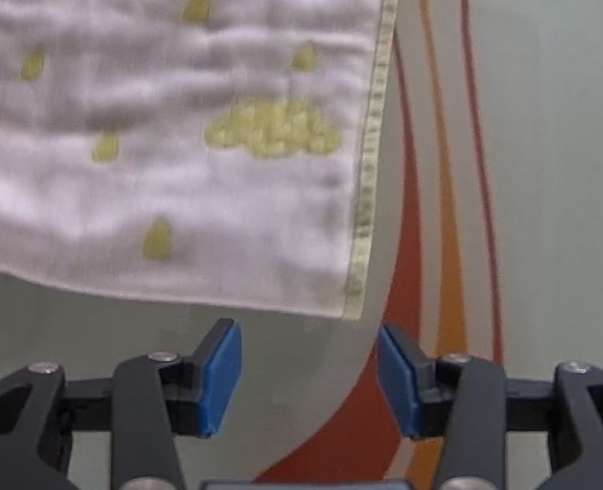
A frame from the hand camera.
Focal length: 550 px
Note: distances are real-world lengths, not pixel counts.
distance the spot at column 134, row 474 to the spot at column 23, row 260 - 12.6 cm.
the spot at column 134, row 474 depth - 6.3 cm.
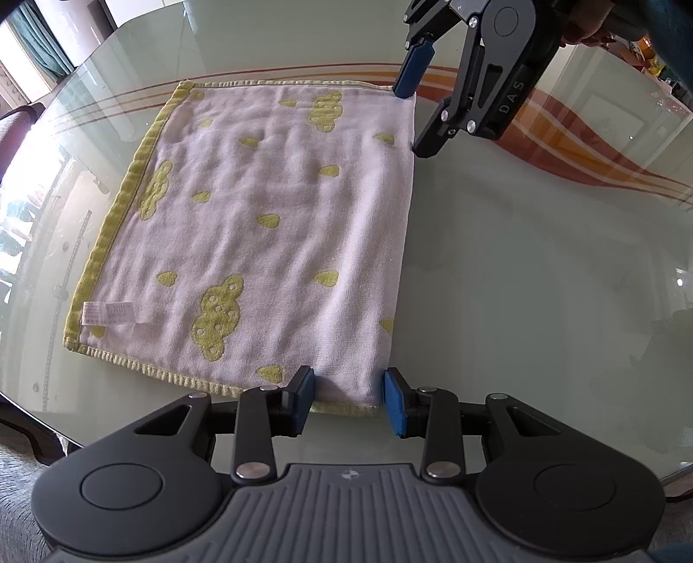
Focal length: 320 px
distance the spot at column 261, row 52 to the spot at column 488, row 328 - 36.3 cm.
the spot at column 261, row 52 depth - 27.8 cm.
